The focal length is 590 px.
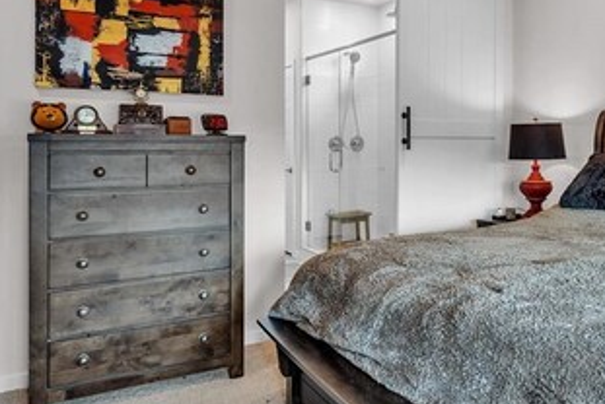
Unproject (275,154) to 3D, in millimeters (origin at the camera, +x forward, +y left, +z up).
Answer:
(3567, 141, 288)

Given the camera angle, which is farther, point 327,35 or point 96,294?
point 327,35

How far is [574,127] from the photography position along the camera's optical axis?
149 inches

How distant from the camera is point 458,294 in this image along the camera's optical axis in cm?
168

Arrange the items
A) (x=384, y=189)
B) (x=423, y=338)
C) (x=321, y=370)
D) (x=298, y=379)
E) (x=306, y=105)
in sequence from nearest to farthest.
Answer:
(x=423, y=338) → (x=321, y=370) → (x=298, y=379) → (x=384, y=189) → (x=306, y=105)

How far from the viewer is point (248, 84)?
11.4ft

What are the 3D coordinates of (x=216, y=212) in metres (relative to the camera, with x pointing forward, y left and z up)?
(3.03, 0.39, -0.04)

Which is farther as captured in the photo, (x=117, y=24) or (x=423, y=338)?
(x=117, y=24)

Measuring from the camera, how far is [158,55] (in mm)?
3267

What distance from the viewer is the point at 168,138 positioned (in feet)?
9.54

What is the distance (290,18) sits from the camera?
19.2 ft

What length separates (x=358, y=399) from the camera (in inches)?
73.7

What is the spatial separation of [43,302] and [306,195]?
343 cm

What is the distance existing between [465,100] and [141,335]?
2.68 m

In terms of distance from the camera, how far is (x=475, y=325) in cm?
152

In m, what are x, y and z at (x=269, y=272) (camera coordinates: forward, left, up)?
(3.67, 0.17, -0.41)

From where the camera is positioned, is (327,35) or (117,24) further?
(327,35)

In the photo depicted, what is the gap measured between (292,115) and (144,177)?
334cm

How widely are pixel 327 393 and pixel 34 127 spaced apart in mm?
1992

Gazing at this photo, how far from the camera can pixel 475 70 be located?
4252mm

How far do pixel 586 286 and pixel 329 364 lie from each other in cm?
95

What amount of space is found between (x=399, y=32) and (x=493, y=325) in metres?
2.94

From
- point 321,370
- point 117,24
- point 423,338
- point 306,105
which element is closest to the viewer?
point 423,338
